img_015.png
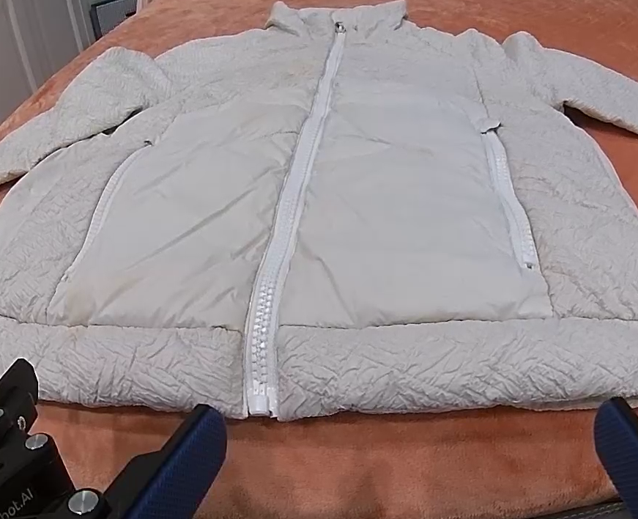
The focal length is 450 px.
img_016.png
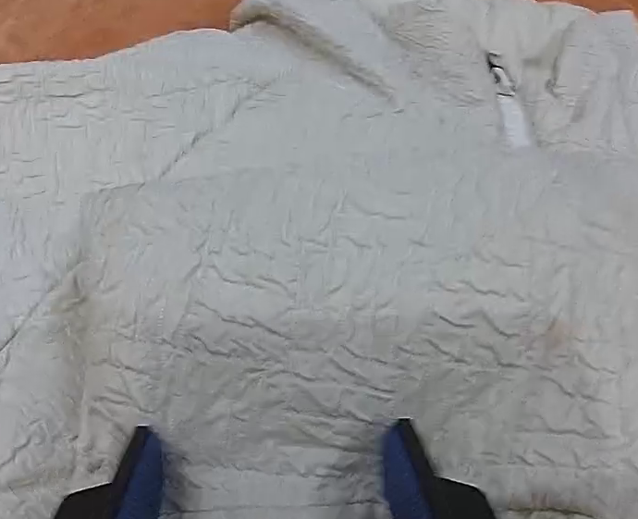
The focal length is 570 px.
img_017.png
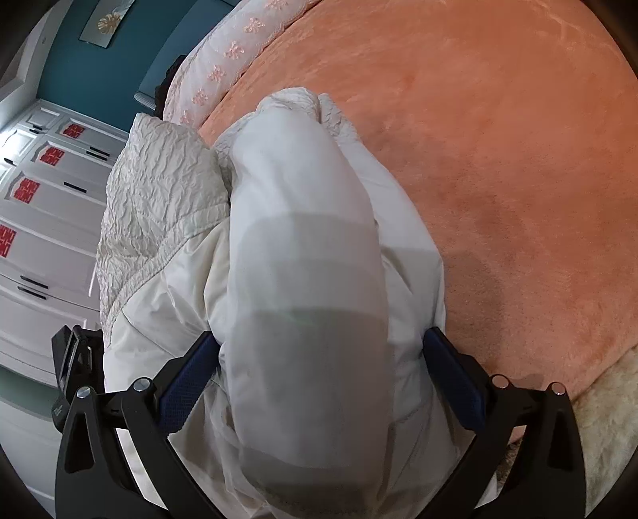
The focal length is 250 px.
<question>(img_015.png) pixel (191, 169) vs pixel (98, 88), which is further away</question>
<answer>Pixel (98, 88).</answer>
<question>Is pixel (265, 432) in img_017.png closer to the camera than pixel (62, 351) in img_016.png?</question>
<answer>Yes.</answer>
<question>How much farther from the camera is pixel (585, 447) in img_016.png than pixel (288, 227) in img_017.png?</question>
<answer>28 mm.</answer>
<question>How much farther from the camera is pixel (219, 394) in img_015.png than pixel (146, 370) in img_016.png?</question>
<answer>108 mm.</answer>
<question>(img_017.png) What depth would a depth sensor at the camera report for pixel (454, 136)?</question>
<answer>122 mm.</answer>
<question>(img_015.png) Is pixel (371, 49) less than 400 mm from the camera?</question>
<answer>No.</answer>
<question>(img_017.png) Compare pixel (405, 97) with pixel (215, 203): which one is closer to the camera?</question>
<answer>Pixel (215, 203).</answer>
